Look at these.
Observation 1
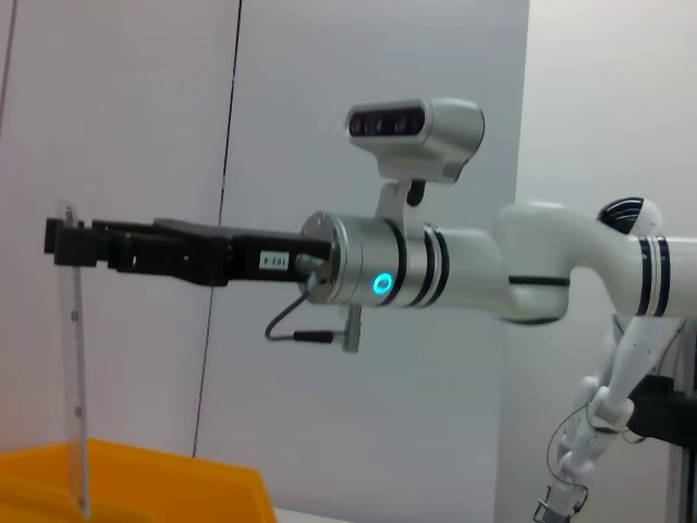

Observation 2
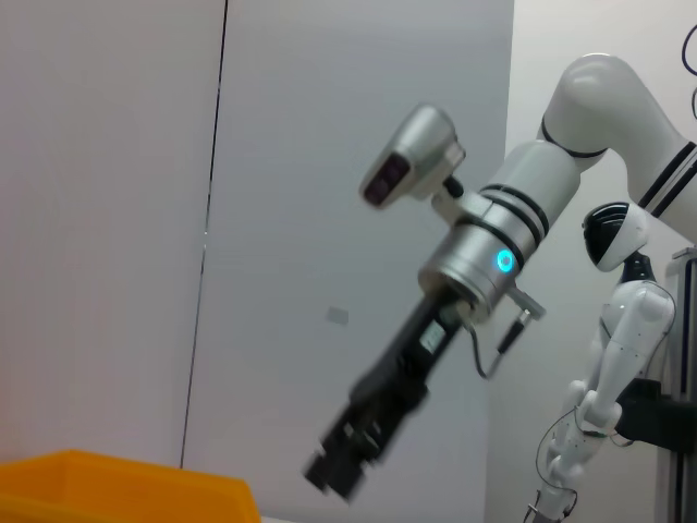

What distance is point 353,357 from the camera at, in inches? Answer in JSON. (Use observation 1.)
{"answer_in": 34.5}

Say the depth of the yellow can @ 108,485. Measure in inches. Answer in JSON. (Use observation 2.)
{"answer_in": 22.9}

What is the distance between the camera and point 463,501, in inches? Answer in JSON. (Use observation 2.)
{"answer_in": 32.8}

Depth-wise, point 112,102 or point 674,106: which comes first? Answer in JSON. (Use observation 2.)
{"answer": "point 112,102"}

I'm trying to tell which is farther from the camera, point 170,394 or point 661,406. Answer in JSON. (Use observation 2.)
{"answer": "point 661,406"}

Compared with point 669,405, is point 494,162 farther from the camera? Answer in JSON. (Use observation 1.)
{"answer": false}

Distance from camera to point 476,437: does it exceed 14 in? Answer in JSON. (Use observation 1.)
{"answer": true}

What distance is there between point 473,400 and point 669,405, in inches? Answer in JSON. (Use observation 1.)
{"answer_in": 56.3}

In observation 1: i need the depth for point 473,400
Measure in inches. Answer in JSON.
{"answer_in": 33.4}

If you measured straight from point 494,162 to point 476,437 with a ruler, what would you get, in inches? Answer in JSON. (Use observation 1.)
{"answer_in": 14.0}

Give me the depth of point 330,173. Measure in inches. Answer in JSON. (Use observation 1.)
{"answer_in": 35.7}

